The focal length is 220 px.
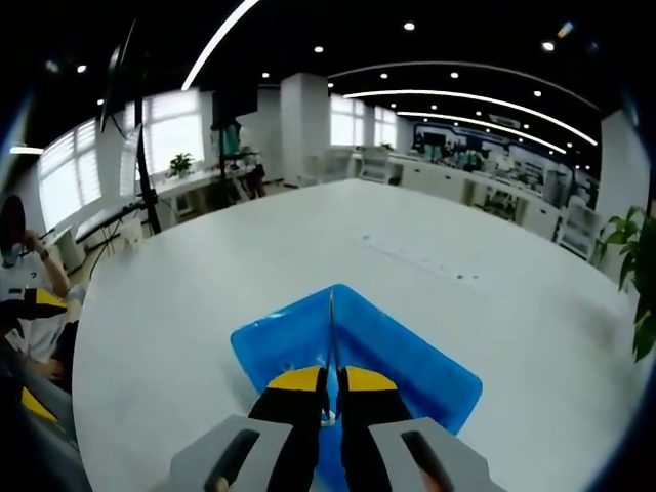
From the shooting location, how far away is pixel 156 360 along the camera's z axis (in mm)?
171

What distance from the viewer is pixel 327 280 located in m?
0.311

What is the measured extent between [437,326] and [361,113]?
604.7 centimetres

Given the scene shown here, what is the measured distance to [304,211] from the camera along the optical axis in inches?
22.61

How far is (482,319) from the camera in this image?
231 mm

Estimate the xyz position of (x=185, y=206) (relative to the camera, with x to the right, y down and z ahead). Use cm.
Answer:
(-253.1, -100.1, 307.2)

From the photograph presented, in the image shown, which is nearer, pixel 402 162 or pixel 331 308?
pixel 331 308

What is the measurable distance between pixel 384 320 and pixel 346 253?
0.212 metres

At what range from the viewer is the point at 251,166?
1975mm

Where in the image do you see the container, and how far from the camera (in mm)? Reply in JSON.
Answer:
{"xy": [411, 375], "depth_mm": 162}

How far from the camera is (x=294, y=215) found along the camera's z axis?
1.803ft

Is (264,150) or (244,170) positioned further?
(264,150)

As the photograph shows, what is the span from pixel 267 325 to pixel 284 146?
14.594 ft

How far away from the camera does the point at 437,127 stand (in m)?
4.386

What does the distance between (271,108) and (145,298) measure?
4.905 m

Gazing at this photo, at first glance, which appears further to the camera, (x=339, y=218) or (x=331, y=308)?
(x=339, y=218)

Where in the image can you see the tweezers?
[331,322]

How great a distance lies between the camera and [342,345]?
20.7 cm

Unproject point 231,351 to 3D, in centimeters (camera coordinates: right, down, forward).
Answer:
(-10.5, 9.2, 20.0)
